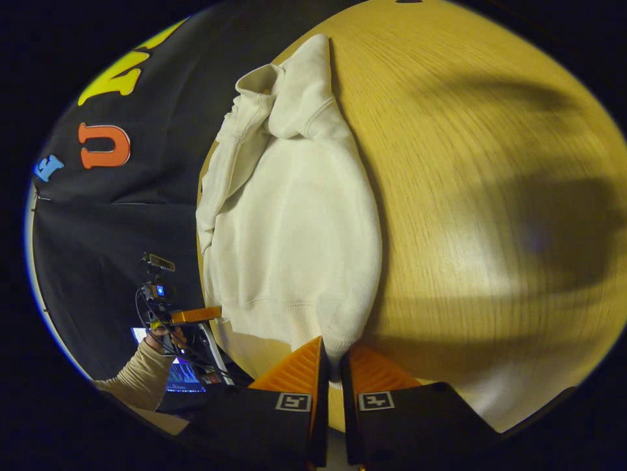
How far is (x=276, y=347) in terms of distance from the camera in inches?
8.70

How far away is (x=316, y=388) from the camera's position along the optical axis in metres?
0.068

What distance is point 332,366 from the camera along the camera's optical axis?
102 millimetres

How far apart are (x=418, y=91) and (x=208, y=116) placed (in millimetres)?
639

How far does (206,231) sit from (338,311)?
0.398 m

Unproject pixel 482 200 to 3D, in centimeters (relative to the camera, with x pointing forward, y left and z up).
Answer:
(7.0, -7.5, 1.9)

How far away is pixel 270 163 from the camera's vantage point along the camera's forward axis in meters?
0.200

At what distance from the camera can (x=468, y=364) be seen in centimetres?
6.5

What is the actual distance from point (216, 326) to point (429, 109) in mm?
633

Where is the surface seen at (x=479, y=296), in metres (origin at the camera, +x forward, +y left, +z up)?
(0.070, -0.075, -0.032)

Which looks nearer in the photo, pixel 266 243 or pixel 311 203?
pixel 311 203

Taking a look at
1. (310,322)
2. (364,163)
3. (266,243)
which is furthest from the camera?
(266,243)

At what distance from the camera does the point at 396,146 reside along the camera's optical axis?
4.14 inches

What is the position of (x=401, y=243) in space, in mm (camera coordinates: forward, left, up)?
(104, -47, -4)

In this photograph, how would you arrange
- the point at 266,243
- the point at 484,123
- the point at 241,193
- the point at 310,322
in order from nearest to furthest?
the point at 484,123 < the point at 310,322 < the point at 266,243 < the point at 241,193

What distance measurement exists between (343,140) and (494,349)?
6.35 inches

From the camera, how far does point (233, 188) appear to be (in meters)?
0.255

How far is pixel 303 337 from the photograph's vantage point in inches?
5.86

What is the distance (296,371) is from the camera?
0.084 m

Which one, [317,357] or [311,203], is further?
[311,203]

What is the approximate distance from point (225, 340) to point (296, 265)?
0.437 metres

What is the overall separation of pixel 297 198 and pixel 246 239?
0.082 metres
